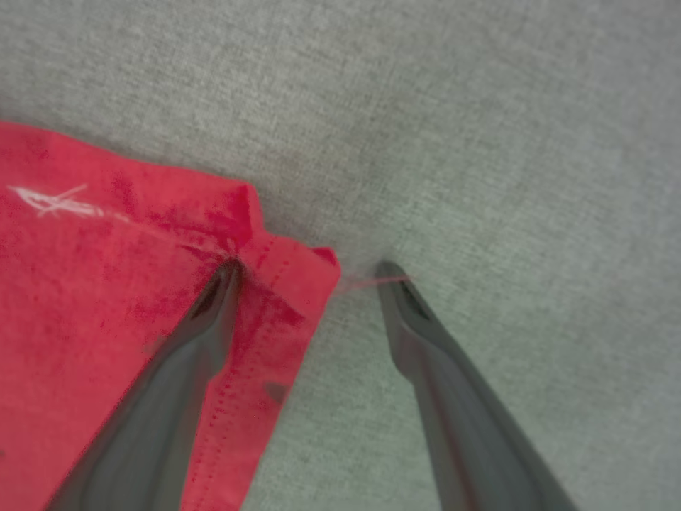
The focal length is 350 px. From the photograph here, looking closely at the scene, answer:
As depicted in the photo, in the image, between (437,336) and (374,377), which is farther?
(374,377)

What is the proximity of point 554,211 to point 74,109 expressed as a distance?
0.13m

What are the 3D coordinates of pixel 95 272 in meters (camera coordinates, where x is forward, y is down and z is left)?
(0.086, 0.004, 0.066)

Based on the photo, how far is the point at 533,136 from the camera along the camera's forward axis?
0.330ft

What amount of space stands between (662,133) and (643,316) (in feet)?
0.19

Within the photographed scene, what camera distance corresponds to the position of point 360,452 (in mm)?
115

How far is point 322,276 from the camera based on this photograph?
0.298 ft

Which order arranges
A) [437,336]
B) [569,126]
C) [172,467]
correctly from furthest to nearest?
[569,126] → [437,336] → [172,467]

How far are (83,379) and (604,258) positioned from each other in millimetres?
160

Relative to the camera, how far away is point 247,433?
10.6 cm

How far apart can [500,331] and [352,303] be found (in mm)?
48

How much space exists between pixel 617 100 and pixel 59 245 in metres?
0.16

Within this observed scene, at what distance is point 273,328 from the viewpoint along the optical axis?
9.8 centimetres

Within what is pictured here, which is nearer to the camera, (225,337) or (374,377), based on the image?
(225,337)

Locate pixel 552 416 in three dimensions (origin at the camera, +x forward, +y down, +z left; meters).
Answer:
(0.123, 0.054, -0.072)

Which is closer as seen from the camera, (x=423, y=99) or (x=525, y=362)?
(x=423, y=99)

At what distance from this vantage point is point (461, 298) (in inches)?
4.23

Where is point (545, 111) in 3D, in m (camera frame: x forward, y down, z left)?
(0.100, -0.040, -0.056)

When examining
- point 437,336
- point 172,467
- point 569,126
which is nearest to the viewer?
point 172,467

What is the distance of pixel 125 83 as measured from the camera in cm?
8.0

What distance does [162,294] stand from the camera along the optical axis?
91 mm

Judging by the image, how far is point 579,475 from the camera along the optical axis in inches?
5.24
